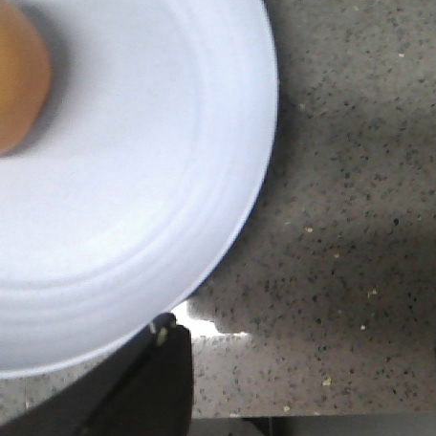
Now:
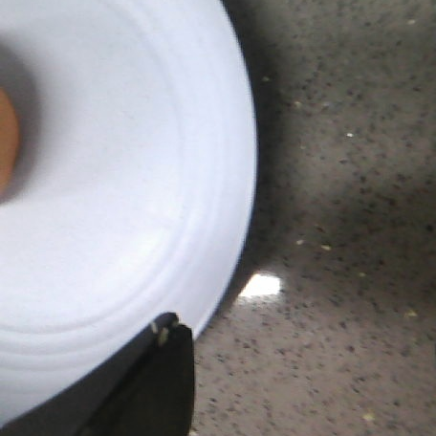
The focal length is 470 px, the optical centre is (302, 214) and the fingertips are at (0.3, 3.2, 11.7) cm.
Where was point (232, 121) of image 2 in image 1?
[253, 110]
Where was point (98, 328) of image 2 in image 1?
[83, 287]
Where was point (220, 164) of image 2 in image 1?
[233, 146]
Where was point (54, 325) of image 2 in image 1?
[39, 281]
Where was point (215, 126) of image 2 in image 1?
[234, 114]
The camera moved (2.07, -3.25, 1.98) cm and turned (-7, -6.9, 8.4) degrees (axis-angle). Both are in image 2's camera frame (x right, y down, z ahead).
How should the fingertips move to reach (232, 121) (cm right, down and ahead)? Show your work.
Match in image 1: (253, 110)
Lens distortion: small
With the camera's turn undone = (253, 110) rotated by (7, 6.9, -8.4) degrees = (290, 53)
Disparity in y = 53 - 121 = -68 px
Pixels from centre = 53 - 214 = -161 px
Depth = (focal length * move down - pixels from centre * move ahead) / disparity = (470 * (-3.25) - (-161) * 1.98) / (-68) = (-1527.5 - (-318.78)) / (-68) = -1208.72 / (-68) = 17.8 cm
Right of the camera = (x - centre x) * depth / focal length = (232 - 302) * 17.8 / 470 = -2.7 cm
Down from the camera = (y - centre y) * depth / focal length = (121 - 214) * 17.8 / 470 = -3.5 cm
From the fingertips = (right, down, depth) - fingertips = (-2.7, -3.5, 17.8) - (0.3, 3.2, 11.7) = (-3.0, -6.7, 6.1) cm
Would the fingertips close on that exact spot? no
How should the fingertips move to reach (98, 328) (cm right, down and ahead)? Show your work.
Match in image 1: (83, 287)
Lens distortion: small
With the camera's turn undone = (83, 287) rotated by (7, 6.9, -8.4) degrees = (159, 252)
Disparity in y = 252 - 328 = -76 px
Pixels from centre = 252 - 214 = 38 px
Depth = (focal length * move down - pixels from centre * move ahead) / disparity = (470 * (-3.25) - 38 * 1.98) / (-76) = (-1527.5 - 75.24) / (-76) = -1602.74 / (-76) = 21.1 cm
Right of the camera = (x - centre x) * depth / focal length = (98 - 302) * 21.1 / 470 = -9.2 cm
Down from the camera = (y - centre y) * depth / focal length = (328 - 214) * 21.1 / 470 = 5.1 cm
From the fingertips = (right, down, depth) - fingertips = (-9.2, 5.1, 21.1) - (0.3, 3.2, 11.7) = (-9.5, 1.9, 9.4) cm
Would the fingertips close on that exact spot? no
